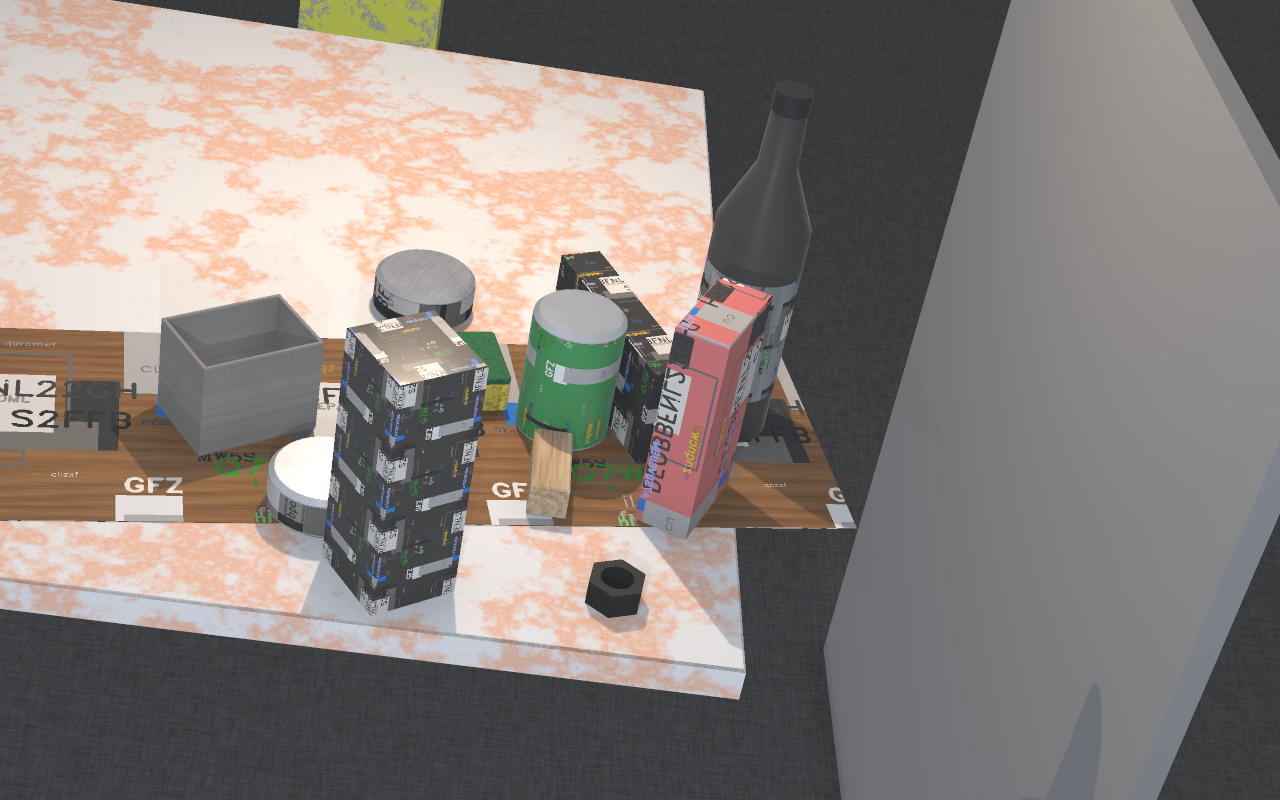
1. What is the Euclidean distance between the block at (x=550, y=473) and the bin at (x=239, y=386)?
approx. 0.24 m
2. How far off is the box at (x=702, y=406) from whoever took this picture?
approx. 1.53 m
3. Straight-line distance, the can at (x=424, y=286) to the box at (x=702, y=406)?
approx. 0.34 m
4. Along the viewing direction, how far away is the block at (x=550, y=473)?
approx. 1.58 m
5. How far is the can at (x=424, y=286) from where the picture was taken?
approx. 1.76 m
6. What's the spatial distance between the spot at (x=328, y=37) and the spot at (x=541, y=454)?
approx. 0.77 m
7. Figure out the depth difference between the spot at (x=328, y=37) and the closer spot at (x=541, y=454)
approx. 0.59 m
8. Could you tell me how far apart the spot at (x=542, y=357) and the spot at (x=548, y=243) really are?
approx. 0.33 m
